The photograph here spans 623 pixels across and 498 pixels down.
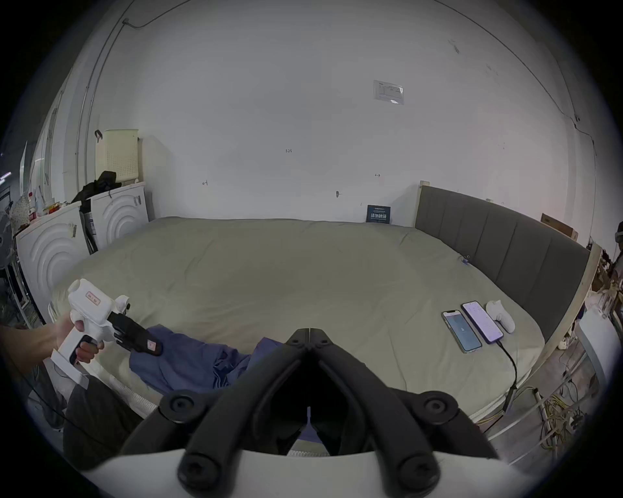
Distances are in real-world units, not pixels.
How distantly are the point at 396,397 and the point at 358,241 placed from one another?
2.766ft

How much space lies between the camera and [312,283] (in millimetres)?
534

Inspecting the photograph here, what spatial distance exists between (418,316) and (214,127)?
1536 mm

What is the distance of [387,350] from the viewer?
32.4 centimetres

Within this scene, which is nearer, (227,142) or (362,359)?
(362,359)

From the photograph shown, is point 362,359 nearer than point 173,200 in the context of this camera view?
Yes

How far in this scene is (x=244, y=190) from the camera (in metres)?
1.194

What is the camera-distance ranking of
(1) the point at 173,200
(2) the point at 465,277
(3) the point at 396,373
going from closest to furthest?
(3) the point at 396,373 → (2) the point at 465,277 → (1) the point at 173,200

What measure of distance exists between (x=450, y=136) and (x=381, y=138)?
24.35 inches

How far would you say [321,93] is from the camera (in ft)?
3.036

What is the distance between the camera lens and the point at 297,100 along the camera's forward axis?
0.950m

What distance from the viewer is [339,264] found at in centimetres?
64.6

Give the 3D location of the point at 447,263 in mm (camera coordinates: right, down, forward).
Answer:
(556, 56, 622)

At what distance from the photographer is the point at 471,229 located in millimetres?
610

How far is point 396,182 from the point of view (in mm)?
1157

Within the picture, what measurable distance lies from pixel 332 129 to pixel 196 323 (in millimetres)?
1237

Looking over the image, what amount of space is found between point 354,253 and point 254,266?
392 mm

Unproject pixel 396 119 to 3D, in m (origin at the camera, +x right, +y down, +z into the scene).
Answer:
(0.585, -0.898, 0.976)

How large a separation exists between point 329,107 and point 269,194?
0.722m

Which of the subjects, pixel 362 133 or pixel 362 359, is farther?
pixel 362 133

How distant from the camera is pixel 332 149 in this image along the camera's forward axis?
1.087 meters

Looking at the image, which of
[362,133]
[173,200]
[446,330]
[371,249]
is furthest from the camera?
[173,200]

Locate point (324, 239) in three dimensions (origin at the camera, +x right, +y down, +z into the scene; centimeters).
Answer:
(6.2, -4.9, 88.2)
